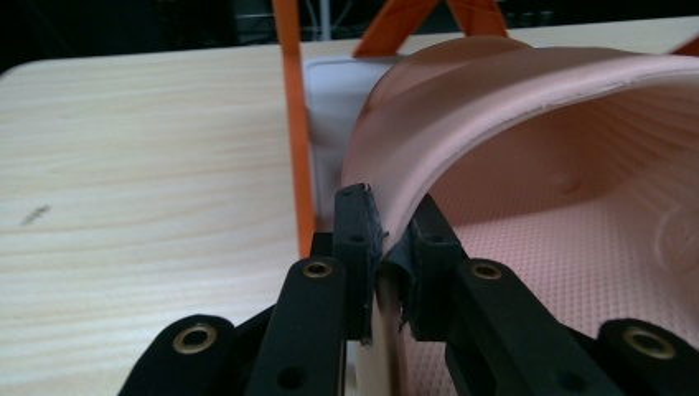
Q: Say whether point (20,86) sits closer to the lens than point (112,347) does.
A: no
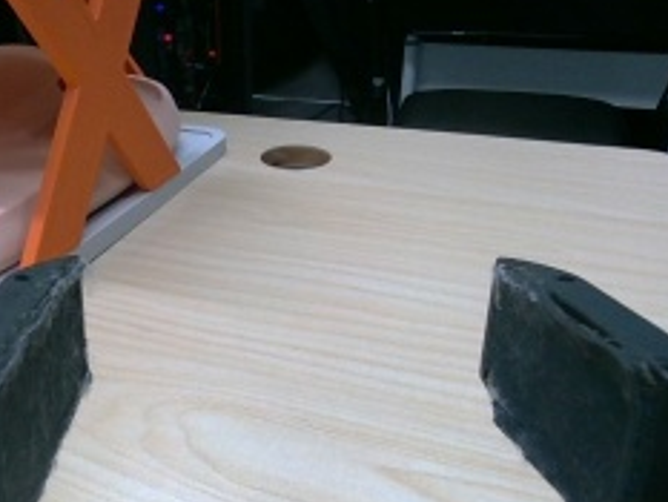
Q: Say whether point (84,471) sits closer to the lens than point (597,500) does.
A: no
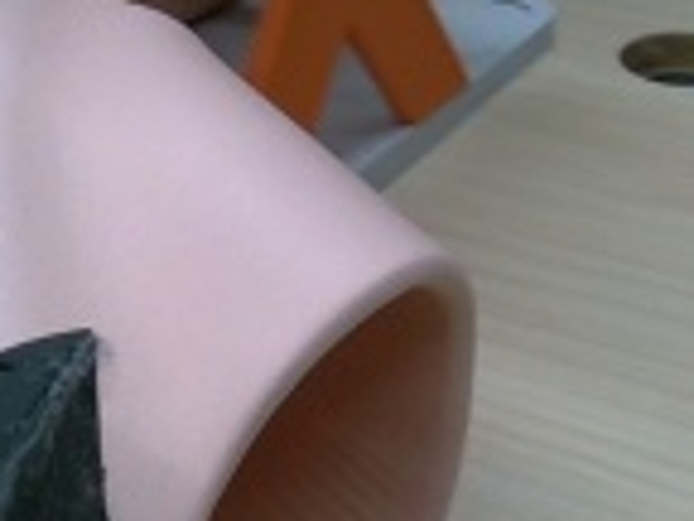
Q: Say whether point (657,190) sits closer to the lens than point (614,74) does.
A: yes
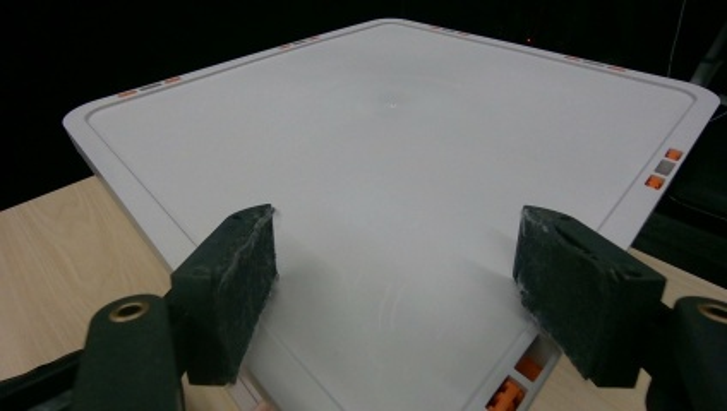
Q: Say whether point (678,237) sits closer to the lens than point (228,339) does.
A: no
